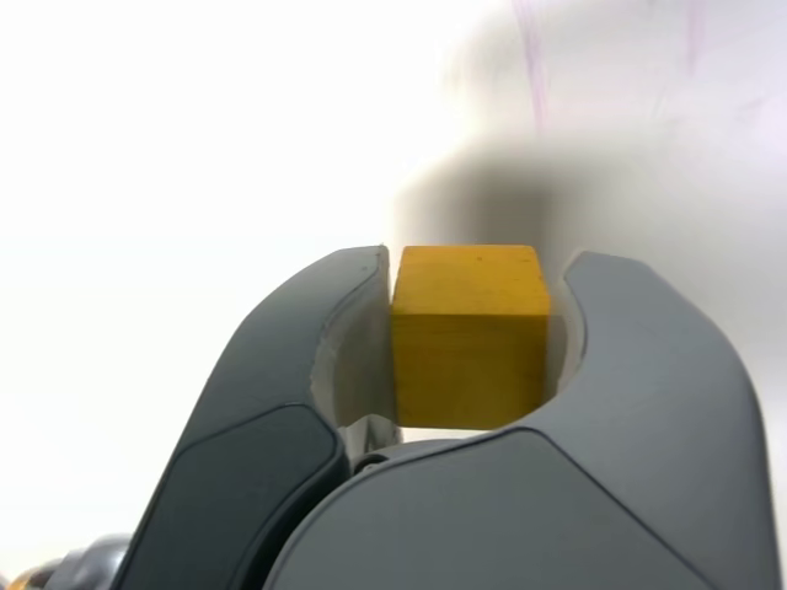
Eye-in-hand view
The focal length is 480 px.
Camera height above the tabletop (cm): 22.3
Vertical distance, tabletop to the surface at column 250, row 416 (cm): 17.1
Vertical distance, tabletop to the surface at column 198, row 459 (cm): 17.9
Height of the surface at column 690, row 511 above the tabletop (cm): 18.6
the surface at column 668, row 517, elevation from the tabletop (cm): 18.7
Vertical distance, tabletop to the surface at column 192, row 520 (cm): 18.7
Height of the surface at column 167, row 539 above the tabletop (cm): 19.0
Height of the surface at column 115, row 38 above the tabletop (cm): 0.0
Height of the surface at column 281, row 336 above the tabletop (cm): 15.3
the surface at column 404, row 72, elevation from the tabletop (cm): 0.0
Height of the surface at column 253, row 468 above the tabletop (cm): 18.0
